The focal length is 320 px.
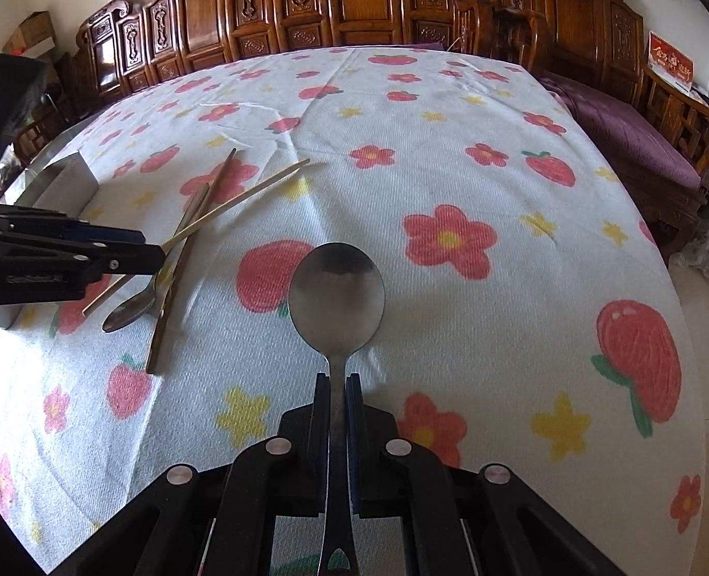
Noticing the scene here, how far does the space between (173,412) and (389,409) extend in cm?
10.0

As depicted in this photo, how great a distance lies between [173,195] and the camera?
227 mm

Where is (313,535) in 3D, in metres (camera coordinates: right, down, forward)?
(-0.015, 0.094, 0.093)

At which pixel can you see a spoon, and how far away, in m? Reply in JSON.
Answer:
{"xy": [336, 299], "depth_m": 0.139}

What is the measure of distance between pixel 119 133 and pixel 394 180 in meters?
0.497

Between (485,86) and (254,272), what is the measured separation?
39.2 centimetres

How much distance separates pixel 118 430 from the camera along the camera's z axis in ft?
0.383

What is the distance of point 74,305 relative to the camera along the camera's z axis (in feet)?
0.552

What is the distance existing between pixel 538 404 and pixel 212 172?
0.280 meters

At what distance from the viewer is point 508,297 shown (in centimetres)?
15.0

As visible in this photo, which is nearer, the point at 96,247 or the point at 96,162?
the point at 96,247

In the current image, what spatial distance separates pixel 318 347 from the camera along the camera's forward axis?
5.23 inches

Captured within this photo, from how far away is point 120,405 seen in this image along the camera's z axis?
0.125 meters

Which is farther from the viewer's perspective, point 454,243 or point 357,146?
point 357,146

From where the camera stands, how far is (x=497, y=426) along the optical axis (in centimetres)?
11.4

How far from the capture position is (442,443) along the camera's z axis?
112 mm

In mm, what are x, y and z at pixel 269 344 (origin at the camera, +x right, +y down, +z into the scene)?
(-40, 26, 143)
